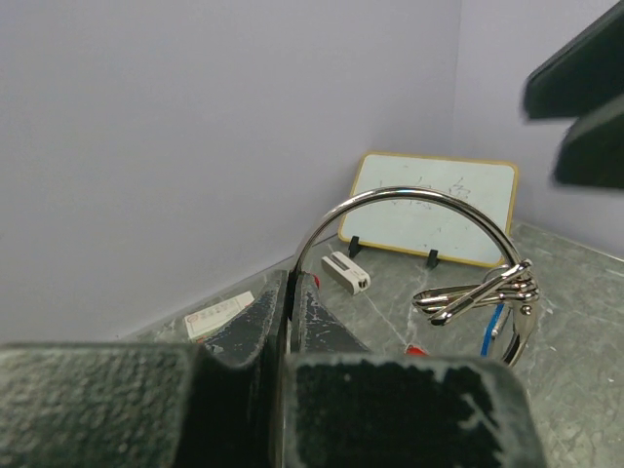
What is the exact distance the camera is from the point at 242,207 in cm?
68.8

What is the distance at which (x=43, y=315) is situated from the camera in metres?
0.565

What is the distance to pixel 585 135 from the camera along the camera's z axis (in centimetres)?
7.7

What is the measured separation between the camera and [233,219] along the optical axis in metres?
0.689

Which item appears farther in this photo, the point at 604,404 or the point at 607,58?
the point at 604,404

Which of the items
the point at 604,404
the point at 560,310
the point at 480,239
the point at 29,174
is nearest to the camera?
the point at 604,404

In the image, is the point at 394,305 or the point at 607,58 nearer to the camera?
the point at 607,58

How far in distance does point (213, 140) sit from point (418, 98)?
1.497 feet

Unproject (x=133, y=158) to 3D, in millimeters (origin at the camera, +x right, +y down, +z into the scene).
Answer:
(-259, -114, 553)

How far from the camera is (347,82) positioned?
70.5cm

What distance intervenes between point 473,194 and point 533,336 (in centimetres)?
27.6

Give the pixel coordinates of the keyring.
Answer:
(409, 190)

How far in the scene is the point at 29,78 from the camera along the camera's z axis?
453mm

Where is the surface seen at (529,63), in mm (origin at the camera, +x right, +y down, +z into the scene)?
(405, -320, 699)

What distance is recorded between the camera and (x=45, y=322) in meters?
0.571

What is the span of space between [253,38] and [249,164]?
0.197m

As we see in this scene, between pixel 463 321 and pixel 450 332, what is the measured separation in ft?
0.105

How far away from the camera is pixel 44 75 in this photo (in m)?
0.459
